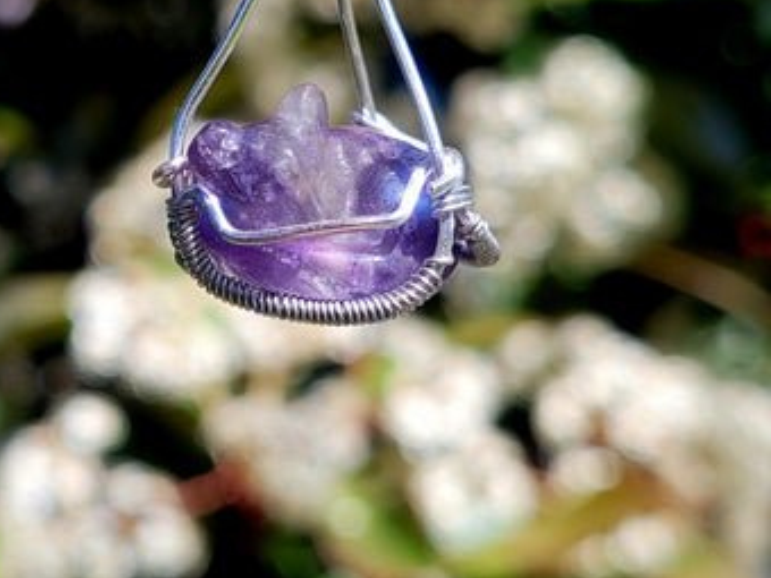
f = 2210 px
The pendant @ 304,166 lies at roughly 6.2 inches from the camera.
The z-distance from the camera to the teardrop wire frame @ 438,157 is 6.0 inches.
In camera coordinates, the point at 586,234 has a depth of 9.1 inches.
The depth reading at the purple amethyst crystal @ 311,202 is 6.1 inches.
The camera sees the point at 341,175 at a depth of 6.1 inches.
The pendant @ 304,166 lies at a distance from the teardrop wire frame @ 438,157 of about 0.4 inches.
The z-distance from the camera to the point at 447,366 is 8.8 inches.
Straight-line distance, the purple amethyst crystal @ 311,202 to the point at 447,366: 2.8 inches.
